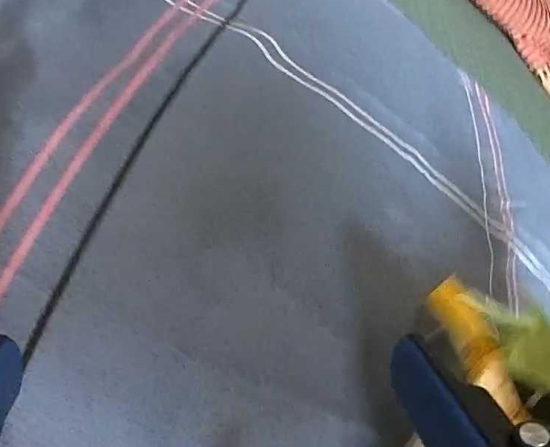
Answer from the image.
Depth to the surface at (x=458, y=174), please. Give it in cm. 39.4 cm, roughly.
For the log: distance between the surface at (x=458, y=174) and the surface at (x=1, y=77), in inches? Somewhere around 14.4 in.
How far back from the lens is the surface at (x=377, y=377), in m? Its depth is about 0.232 m.
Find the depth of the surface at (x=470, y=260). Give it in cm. Looks like 34.1 cm.
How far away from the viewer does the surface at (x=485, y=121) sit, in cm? Estimated at 51.3 cm.
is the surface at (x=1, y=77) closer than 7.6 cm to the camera no
